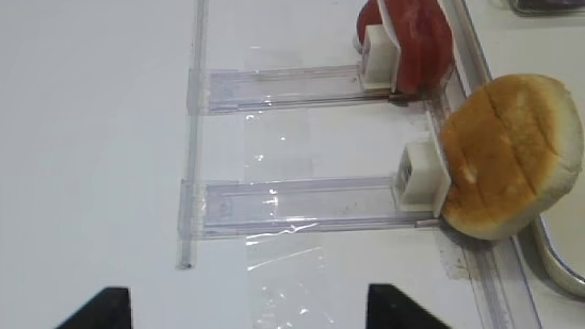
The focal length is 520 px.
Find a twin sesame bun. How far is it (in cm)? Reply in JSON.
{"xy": [513, 142], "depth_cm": 24.7}
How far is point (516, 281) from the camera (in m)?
0.276
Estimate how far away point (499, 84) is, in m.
0.263
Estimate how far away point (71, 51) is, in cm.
39.3
